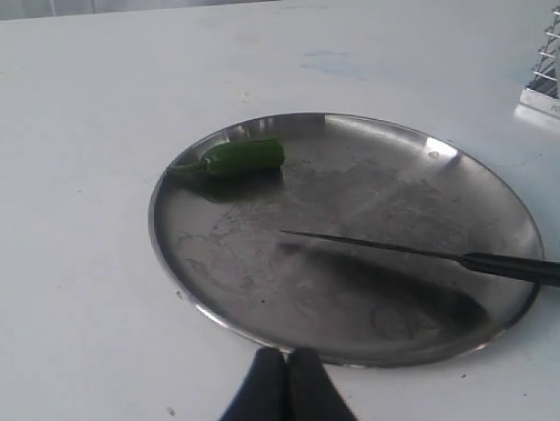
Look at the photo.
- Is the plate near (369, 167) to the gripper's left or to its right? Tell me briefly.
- For the plate, it's right.
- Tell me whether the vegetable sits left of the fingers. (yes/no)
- yes
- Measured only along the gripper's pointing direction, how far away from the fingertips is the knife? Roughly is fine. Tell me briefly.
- The knife: 21 centimetres.
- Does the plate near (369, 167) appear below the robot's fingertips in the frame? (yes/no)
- No.
